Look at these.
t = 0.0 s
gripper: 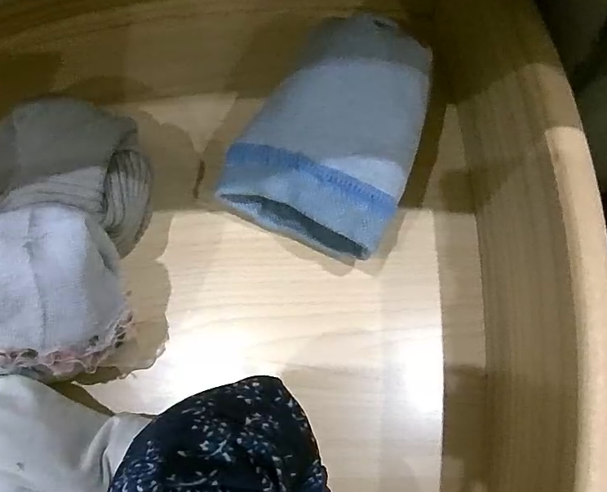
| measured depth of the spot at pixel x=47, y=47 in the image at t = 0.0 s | 23.3 cm |
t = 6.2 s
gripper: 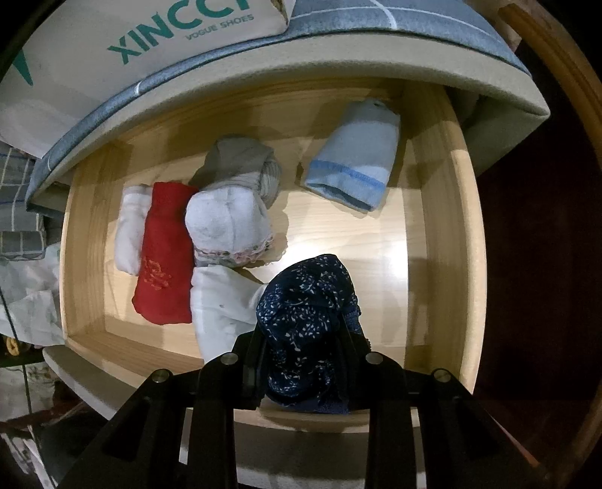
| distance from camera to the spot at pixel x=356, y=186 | 16.4 cm |
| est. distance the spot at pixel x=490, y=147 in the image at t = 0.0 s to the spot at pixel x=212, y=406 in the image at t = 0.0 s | 14.5 cm |
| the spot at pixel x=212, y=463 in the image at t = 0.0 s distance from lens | 9.2 cm |
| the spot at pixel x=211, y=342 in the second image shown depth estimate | 16.2 cm |
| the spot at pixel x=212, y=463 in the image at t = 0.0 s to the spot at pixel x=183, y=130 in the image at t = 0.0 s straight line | 15.9 cm |
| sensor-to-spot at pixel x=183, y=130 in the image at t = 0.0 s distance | 21.5 cm |
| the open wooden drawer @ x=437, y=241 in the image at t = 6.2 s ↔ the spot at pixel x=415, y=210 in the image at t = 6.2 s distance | 4.1 cm |
